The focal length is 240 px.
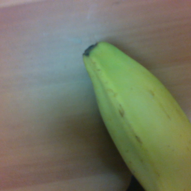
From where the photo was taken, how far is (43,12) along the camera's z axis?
123 mm

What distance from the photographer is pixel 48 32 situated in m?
0.125

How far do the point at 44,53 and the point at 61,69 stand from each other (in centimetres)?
1.2

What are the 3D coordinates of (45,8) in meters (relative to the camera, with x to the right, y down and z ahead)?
(-0.025, -0.043, 0.122)

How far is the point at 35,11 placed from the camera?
12.3cm

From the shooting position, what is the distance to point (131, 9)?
0.121 m

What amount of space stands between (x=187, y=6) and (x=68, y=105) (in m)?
0.079

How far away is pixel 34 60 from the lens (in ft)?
0.420

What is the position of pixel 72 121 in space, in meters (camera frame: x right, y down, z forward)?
(-0.013, 0.015, 0.134)

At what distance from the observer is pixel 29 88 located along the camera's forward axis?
0.431 feet

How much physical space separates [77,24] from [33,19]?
0.022 meters

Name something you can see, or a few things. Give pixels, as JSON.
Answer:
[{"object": "banana", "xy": [146, 131]}]

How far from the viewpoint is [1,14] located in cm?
12.3

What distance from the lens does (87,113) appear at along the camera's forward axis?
13.3 centimetres

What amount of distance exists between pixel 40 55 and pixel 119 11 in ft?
0.153
